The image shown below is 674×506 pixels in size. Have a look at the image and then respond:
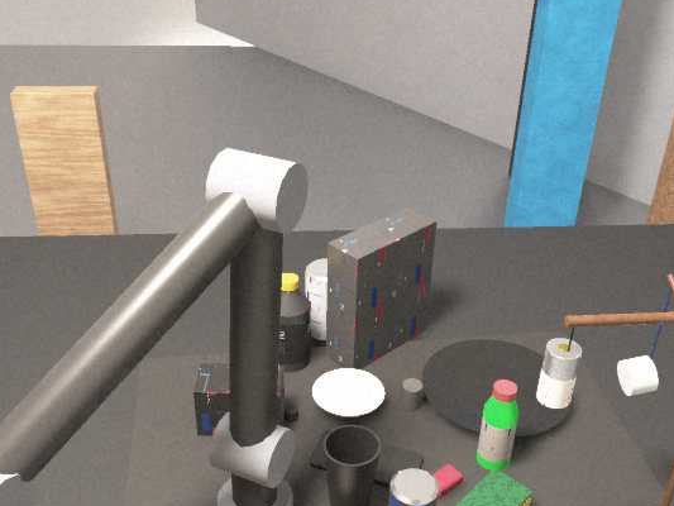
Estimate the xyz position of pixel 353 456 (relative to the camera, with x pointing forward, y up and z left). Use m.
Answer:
(0.979, -0.254, -0.021)

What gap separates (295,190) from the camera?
768 millimetres

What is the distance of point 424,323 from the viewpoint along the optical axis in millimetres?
1298

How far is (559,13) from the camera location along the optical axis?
7.816 feet

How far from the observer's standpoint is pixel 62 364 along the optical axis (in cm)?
69.8

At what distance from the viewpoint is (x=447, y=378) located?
119.3 cm

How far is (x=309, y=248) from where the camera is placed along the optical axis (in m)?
1.54

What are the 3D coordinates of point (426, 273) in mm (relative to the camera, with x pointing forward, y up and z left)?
(1245, -33, -142)

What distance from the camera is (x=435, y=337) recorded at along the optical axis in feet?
4.27

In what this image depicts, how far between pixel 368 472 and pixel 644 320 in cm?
37.3

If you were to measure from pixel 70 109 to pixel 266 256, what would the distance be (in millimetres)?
1373

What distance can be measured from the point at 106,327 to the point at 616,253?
1.14 meters

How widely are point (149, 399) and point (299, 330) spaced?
239mm

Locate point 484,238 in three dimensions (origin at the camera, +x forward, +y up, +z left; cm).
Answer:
(159.2, 2.9, -29.9)

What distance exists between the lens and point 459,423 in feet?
3.60

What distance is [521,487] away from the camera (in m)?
0.97
